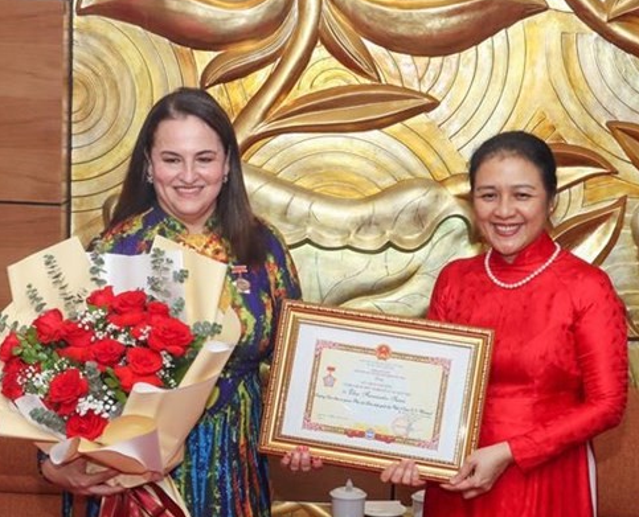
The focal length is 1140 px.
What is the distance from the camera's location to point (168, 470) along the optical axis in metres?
1.91

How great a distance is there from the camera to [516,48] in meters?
3.11

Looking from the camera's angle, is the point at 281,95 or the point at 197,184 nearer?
the point at 197,184

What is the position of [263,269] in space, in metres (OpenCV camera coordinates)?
(-0.10, 0.02, 2.12)

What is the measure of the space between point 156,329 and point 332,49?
1.52 m

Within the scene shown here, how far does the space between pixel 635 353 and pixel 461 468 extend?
130 cm

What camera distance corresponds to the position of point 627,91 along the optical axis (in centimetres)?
313

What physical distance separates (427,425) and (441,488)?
5.3 inches

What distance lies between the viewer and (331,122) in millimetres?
3130

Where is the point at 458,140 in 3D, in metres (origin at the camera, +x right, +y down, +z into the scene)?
(0.38, -0.32, 3.14)

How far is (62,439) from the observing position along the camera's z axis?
1779 mm

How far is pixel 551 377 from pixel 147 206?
0.81 metres

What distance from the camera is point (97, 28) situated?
3096 mm

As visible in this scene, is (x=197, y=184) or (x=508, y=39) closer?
(x=197, y=184)

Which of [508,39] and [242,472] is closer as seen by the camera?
[242,472]

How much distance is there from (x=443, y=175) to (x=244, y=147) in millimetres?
556

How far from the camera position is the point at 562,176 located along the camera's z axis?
10.3ft

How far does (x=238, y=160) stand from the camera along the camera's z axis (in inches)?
83.6

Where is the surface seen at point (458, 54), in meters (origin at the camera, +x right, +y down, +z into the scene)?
(0.38, -0.56, 3.12)

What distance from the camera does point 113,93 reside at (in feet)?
10.2

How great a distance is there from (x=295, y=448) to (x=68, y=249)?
56 centimetres
